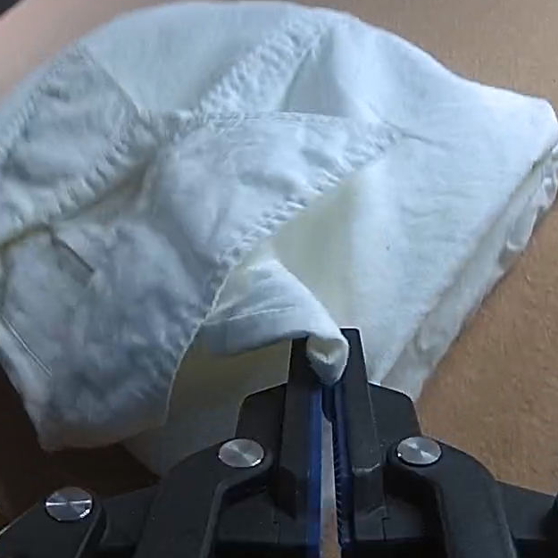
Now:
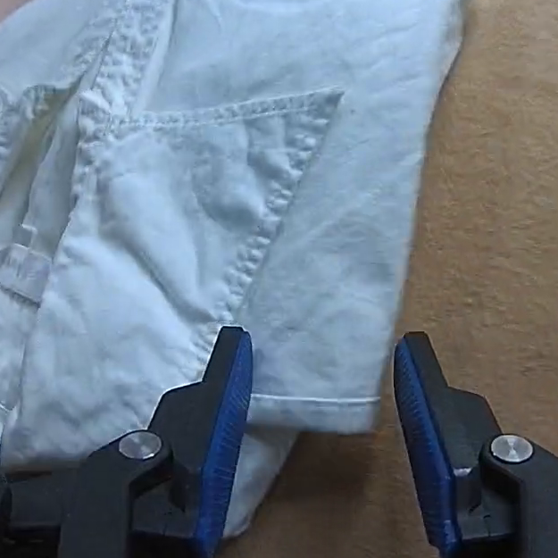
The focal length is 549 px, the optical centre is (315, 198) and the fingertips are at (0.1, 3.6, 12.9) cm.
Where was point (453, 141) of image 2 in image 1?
[534, 276]
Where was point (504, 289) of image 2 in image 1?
[552, 403]
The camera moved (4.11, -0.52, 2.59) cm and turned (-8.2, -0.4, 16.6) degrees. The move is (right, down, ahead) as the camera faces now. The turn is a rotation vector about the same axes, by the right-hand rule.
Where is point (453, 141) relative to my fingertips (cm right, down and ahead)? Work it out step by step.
Match in image 1: (534, 276)
Lens distortion: too large to triangulate
Depth by eye ≈ 16.6 cm
Right of the camera = (x − centre x) × depth / focal length = (453 − 315) × 16.6 / 549 = 4.2 cm
Down from the camera = (y − centre y) × depth / focal length = (141 − 198) × 16.6 / 549 = -1.7 cm
From the fingertips = (right, down, depth) − fingertips = (4.2, -1.7, 16.6) − (0.1, 3.6, 12.9) = (4.1, -5.3, 3.7) cm
Would the fingertips close on that exact spot? no
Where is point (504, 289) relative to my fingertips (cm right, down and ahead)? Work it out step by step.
Match in image 1: (552, 403)
Lens distortion: too large to triangulate
Depth by eye ≈ 14.0 cm
Right of the camera ≈ 5.1 cm
Down from the camera ≈ 2.4 cm
From the fingertips = (right, down, depth) − fingertips = (5.1, 2.4, 14.0) − (0.1, 3.6, 12.9) = (5.0, -1.2, 1.1) cm
Would the fingertips close on that exact spot? maybe
